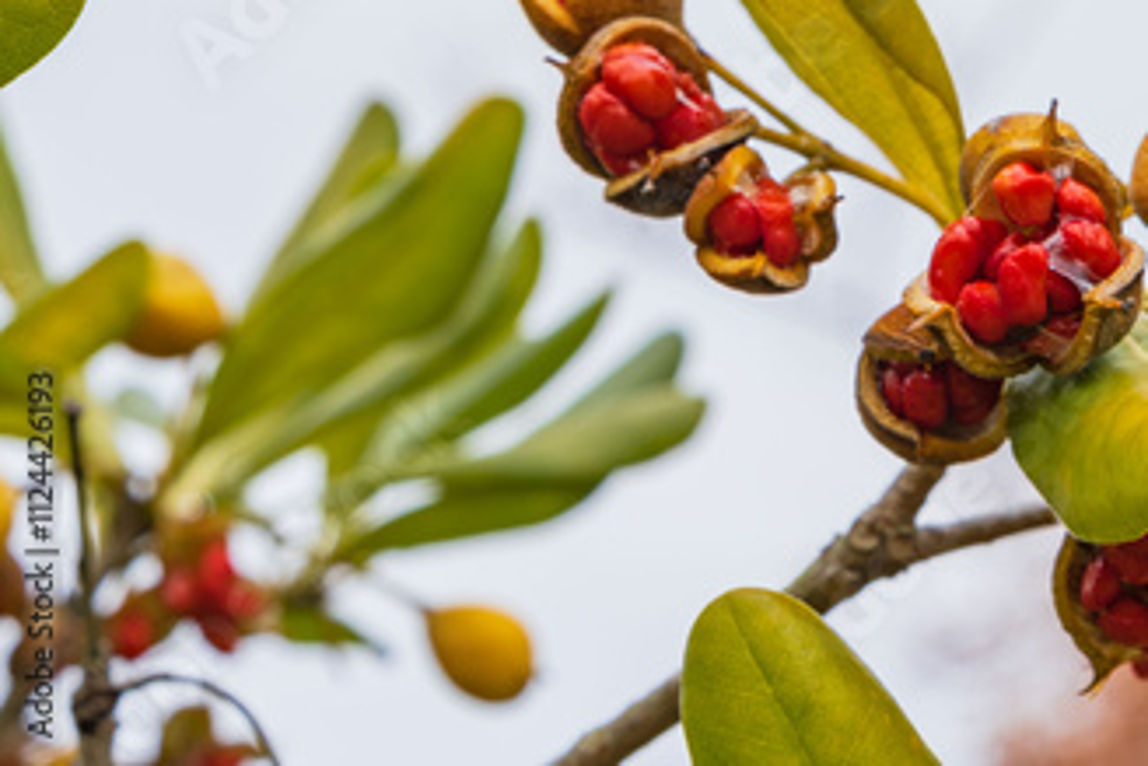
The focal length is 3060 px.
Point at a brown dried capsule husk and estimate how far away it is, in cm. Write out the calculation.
Location: (1044, 344)
Edge pixels: (943, 341), (1139, 306)
Span in the image = sqrt((1139 - 943)^2 + (341 - 306)^2) = 199 px
True span ≈ 1.3 cm
Depth = focal length * true span / span in the image = 3060 * 1.3 / 199 = 20.0 cm
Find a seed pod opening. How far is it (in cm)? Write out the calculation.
Location: (635, 124)
Edge pixels: (607, 26), (684, 208)
Span in the image = sqrt((684 - 607)^2 + (208 - 26)^2) = 198 px
True span ≈ 1.4 cm
Depth = focal length * true span / span in the image = 3060 * 1.4 / 198 = 21.6 cm
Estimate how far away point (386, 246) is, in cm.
31.9
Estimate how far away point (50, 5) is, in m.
0.197
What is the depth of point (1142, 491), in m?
0.188
